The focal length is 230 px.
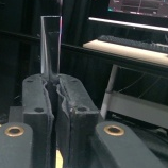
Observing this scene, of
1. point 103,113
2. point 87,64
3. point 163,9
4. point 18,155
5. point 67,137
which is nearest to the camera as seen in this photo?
point 18,155

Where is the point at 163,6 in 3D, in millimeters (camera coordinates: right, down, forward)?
(438, -442, 1447)

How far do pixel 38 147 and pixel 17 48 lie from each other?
4.911 feet

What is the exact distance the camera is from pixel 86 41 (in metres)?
1.988

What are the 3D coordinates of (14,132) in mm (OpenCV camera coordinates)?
(-21, 14, 66)

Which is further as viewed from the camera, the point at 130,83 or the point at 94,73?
the point at 94,73

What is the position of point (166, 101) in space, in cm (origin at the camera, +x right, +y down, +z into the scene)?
(55.9, 12.2, 180.1)

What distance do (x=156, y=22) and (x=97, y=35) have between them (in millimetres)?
486

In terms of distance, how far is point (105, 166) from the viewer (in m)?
0.065

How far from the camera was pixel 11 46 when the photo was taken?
1.487 metres

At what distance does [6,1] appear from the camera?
140.9cm

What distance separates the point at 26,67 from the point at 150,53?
80.8 centimetres

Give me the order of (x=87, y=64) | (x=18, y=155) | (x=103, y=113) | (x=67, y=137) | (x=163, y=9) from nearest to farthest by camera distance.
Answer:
(x=18, y=155) < (x=67, y=137) < (x=163, y=9) < (x=103, y=113) < (x=87, y=64)

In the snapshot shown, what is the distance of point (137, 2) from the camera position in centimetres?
147.7

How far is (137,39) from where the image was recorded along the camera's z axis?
1613 mm

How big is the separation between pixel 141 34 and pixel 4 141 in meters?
1.618

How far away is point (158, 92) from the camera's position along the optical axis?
1.794 meters

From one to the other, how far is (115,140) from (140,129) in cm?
209.1

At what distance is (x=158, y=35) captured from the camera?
1.571 m

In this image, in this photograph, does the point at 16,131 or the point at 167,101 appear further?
the point at 167,101

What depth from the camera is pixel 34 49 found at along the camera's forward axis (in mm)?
1577

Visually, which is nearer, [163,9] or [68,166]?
[68,166]

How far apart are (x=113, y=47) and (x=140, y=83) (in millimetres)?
594
